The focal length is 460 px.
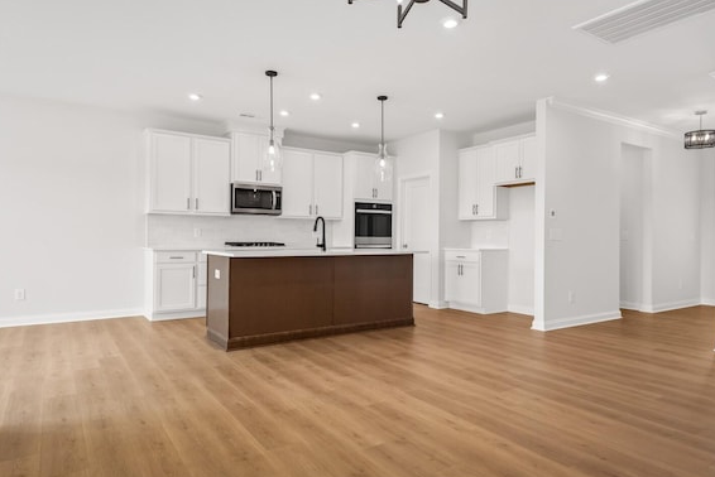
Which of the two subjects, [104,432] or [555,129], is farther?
[555,129]

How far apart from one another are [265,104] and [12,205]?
3.19 m

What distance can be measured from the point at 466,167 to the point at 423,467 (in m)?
5.48

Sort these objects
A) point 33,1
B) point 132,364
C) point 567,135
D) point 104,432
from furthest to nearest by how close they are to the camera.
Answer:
point 567,135 > point 132,364 > point 33,1 > point 104,432

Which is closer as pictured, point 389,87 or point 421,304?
point 389,87

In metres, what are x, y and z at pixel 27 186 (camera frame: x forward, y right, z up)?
(5.37, -3.91, 0.62)

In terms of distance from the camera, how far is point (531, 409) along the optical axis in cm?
287

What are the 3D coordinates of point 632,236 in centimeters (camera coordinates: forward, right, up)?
(695, 418, 3)

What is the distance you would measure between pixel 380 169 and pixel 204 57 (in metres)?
2.07

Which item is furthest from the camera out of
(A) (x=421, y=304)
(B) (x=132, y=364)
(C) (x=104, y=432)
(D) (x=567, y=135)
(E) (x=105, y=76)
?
(A) (x=421, y=304)

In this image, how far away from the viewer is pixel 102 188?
5.83m

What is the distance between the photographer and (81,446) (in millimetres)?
2303

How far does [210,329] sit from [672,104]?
5.89m

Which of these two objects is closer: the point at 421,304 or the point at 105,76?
the point at 105,76

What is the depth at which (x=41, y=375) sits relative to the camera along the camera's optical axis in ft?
11.3

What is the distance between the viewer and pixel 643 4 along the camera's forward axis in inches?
122

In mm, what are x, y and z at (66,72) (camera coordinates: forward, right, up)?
(4520, -2906, 1658)

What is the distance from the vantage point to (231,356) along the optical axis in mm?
4064

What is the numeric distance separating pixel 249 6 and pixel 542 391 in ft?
11.2

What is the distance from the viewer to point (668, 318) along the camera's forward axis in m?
6.20

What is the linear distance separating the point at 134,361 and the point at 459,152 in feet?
17.5

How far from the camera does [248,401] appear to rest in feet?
9.70

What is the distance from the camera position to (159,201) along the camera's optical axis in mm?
5862
